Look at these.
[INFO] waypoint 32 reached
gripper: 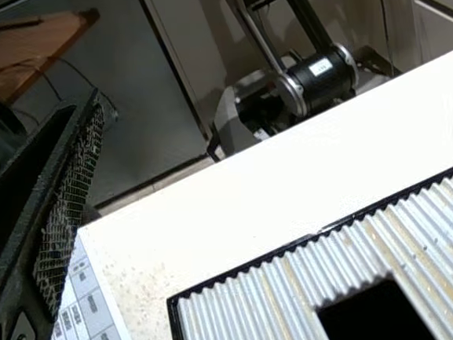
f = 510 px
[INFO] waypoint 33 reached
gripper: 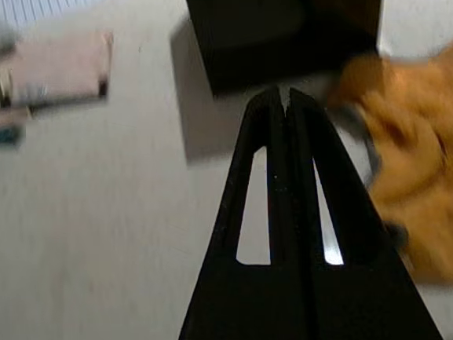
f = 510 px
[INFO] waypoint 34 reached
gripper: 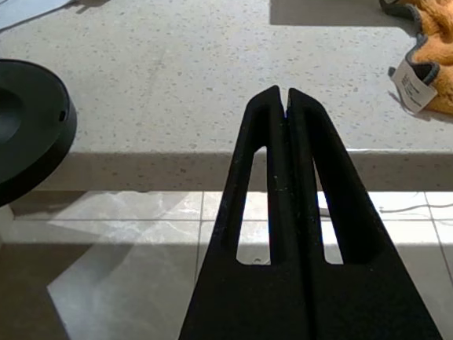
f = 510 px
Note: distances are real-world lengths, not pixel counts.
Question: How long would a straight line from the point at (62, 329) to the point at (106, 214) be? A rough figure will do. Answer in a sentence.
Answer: In the real scene, the point at (62, 329) and the point at (106, 214) are separated by 0.3 m, point to point.

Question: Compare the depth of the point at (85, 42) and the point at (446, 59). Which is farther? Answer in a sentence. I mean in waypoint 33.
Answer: Between the point at (85, 42) and the point at (446, 59), the object deeper in the scene is the point at (85, 42).

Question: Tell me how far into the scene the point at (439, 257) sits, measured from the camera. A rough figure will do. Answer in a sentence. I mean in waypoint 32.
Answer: From the lens, the point at (439, 257) is about 0.2 m away.

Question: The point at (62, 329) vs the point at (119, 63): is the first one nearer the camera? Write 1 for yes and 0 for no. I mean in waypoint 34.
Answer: 0

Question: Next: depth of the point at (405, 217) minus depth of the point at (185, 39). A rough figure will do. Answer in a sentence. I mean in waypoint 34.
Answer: From the viewpoint, the point at (405, 217) is farther than the point at (185, 39) by approximately 0.8 m.

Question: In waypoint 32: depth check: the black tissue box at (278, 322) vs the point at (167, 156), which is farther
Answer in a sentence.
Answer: For the black tissue box at (278, 322) versus the point at (167, 156), the deeper object is the point at (167, 156).

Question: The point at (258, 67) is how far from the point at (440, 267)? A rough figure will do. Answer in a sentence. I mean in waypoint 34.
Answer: The straight-line distance between the point at (440, 267) and the point at (258, 67) is 0.9 m.

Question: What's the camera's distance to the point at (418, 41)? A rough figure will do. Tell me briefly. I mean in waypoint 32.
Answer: The point at (418, 41) sits 1.4 m from the camera.

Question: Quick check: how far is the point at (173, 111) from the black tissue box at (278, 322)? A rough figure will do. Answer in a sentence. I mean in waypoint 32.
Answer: The vector from the point at (173, 111) to the black tissue box at (278, 322) has a length of 1.7 m.

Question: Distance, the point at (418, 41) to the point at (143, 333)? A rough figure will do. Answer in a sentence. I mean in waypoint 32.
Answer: As the crow flies, the point at (418, 41) to the point at (143, 333) is 1.3 m.

